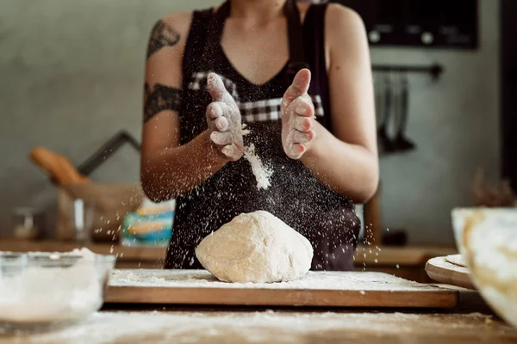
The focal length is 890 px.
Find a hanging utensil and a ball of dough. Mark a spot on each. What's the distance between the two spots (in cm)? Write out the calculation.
Hanging utensil: pixel (386, 117), depth ≈ 297.7 cm
Ball of dough: pixel (255, 250), depth ≈ 152.3 cm
Difference in the image plane ≈ 53.5 cm
Depth difference = 297.7 - 152.3 = 145.4 cm
Total distance = sqrt(difference in the image plane^2 + depth difference^2) = sqrt(53.5^2 + 145.4^2) = 154.9 cm
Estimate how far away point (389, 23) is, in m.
2.986
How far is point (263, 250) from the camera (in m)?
1.524
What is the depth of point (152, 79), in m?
1.898
